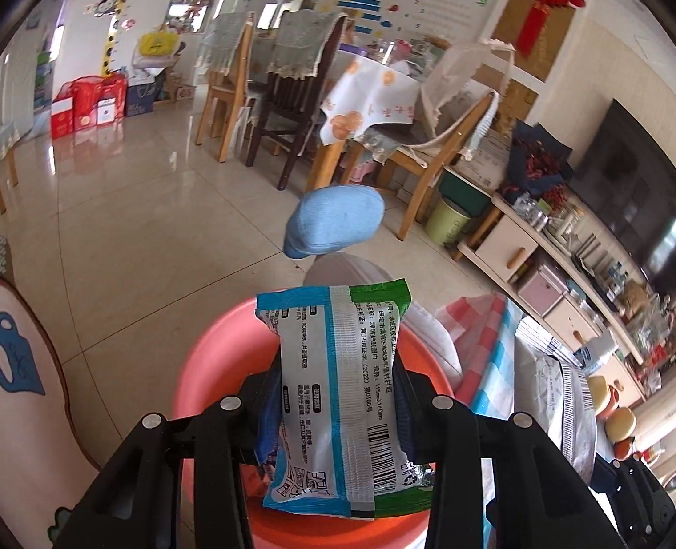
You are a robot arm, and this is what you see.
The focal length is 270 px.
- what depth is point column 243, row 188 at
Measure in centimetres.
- It's about 126.6 centimetres away.
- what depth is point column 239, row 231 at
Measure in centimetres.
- I'd say 103.5 centimetres.
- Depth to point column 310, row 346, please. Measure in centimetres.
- It's roughly 10.5 centimetres from the lens.
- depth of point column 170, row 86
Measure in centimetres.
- Roughly 197.3 centimetres from the viewpoint.
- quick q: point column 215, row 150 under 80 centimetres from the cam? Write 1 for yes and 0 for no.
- 0
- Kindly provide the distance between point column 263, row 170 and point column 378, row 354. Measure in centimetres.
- Roughly 156.9 centimetres.
